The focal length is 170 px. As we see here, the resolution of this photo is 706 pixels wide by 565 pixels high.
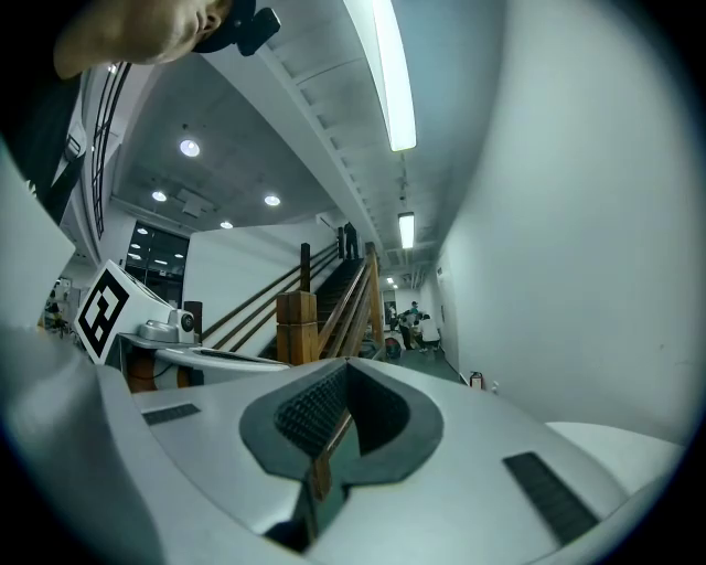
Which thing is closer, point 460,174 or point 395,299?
point 460,174

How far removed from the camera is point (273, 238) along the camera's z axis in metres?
2.680

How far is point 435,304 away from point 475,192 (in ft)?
10.683

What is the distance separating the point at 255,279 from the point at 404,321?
3706 millimetres

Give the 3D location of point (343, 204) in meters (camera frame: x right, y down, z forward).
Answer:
(-0.116, -0.914, 1.941)

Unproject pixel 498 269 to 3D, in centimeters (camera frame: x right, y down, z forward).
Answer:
(110.5, -7.1, 103.5)

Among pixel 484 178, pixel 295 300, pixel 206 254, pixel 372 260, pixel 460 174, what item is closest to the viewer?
pixel 295 300

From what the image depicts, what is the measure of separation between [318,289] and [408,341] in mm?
2712

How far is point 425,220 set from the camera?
264.1 centimetres

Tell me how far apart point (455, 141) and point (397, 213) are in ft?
4.395

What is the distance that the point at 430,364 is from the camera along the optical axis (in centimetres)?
290.1

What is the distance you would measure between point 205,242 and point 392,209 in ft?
8.284

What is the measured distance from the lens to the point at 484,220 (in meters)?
1.112

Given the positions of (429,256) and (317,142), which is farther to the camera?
(429,256)

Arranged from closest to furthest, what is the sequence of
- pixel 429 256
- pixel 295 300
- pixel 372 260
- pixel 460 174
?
pixel 295 300
pixel 460 174
pixel 372 260
pixel 429 256

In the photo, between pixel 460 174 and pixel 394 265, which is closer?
pixel 460 174

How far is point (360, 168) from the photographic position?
157.0 centimetres

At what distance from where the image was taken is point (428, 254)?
3875 mm

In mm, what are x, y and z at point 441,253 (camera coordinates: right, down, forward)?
(1601, -468, 2784)

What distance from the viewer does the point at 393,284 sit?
15.820 ft

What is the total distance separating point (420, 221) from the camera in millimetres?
2692

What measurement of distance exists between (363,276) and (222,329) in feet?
6.387

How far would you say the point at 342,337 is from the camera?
52.57 inches
